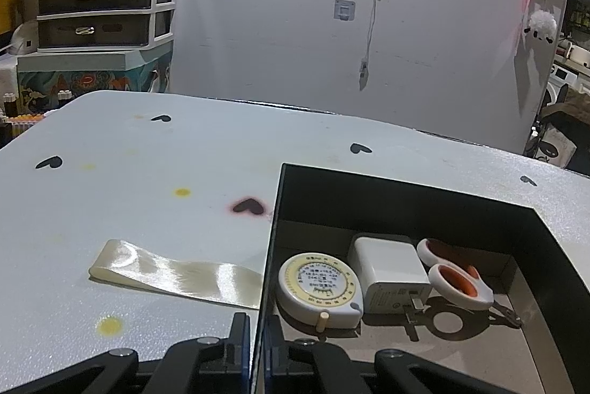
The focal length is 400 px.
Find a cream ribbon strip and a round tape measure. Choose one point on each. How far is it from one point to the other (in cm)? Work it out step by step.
Cream ribbon strip: at (123, 263), depth ≈ 25.9 cm
Round tape measure: at (316, 282), depth ≈ 24.0 cm
Difference in the image plane ≈ 12.7 cm
Depth difference = 25.9 - 24.0 = 1.9 cm
Total distance = √(difference in the image plane² + depth difference²) = √(12.7² + 1.9²) = 12.8 cm
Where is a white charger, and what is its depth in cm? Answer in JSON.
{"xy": [387, 265], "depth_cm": 24.3}
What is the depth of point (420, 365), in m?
0.09
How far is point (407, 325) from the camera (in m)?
0.24
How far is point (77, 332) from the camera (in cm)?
21.2
